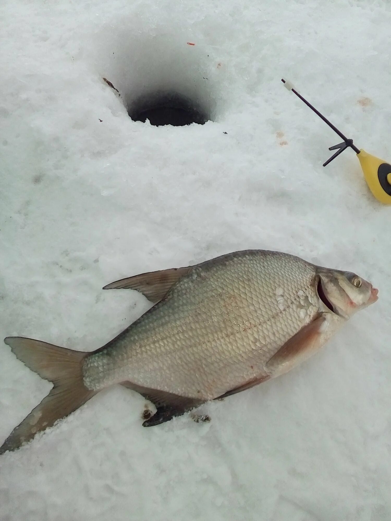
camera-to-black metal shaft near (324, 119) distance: 62.8 centimeters
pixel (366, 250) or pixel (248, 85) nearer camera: Pixel (366, 250)
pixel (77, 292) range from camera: 54.0 centimeters
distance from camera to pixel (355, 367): 53.4 centimeters
